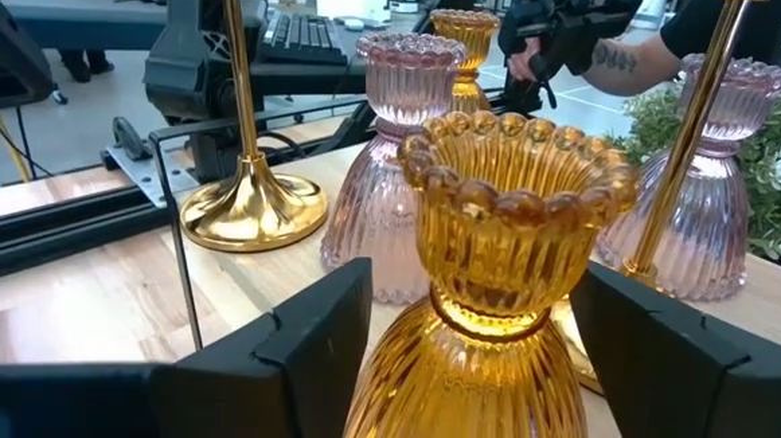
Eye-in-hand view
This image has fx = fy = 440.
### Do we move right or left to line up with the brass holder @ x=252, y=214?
left

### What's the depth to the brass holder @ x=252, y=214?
197 millimeters

